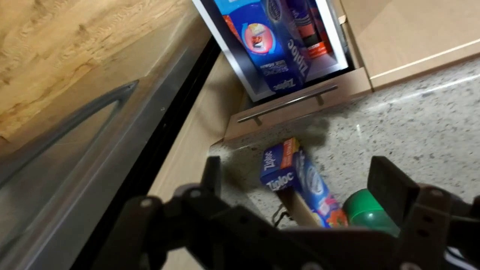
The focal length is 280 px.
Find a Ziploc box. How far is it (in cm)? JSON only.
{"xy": [259, 19], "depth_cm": 52.9}
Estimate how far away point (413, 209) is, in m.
0.10
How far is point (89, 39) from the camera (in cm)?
141.0
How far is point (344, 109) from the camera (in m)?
0.42
